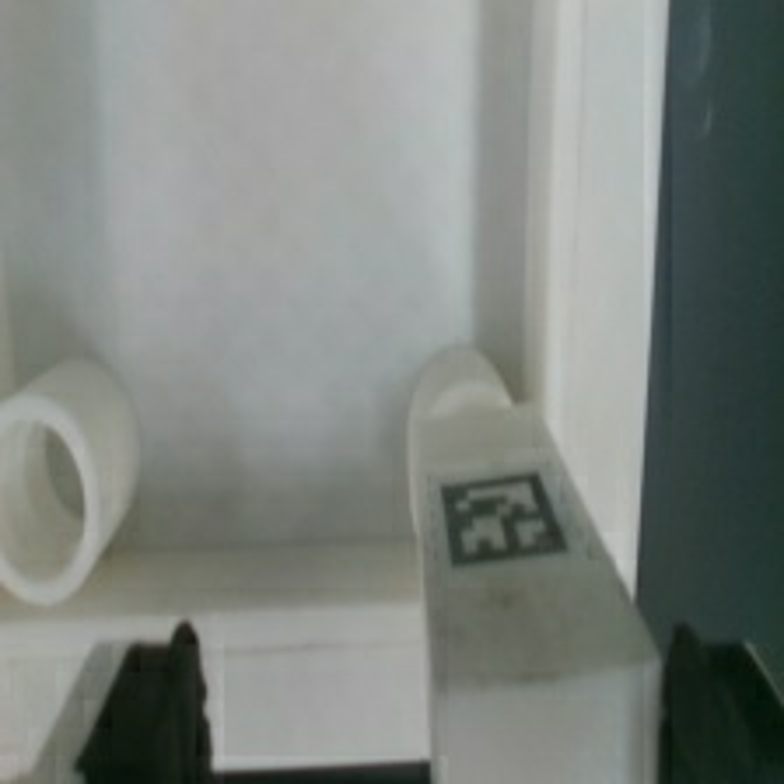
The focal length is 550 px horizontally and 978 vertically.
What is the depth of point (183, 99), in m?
0.156
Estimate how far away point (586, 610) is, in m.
0.085
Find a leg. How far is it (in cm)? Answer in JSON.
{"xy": [512, 533], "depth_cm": 9.9}
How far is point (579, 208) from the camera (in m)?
0.139
